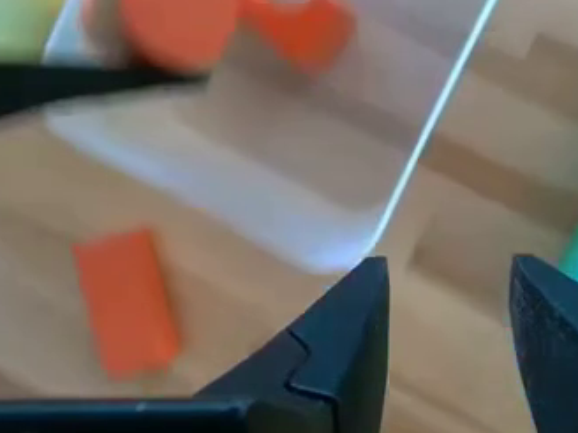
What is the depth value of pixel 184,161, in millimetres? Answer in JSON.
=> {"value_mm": 269}
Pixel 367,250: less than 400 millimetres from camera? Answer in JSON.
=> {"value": true}
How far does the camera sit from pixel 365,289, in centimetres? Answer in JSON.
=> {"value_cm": 8.9}
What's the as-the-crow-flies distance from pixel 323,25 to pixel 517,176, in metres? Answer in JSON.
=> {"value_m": 0.101}
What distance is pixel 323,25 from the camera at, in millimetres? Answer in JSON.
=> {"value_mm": 225}
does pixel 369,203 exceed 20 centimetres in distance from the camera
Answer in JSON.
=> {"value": true}
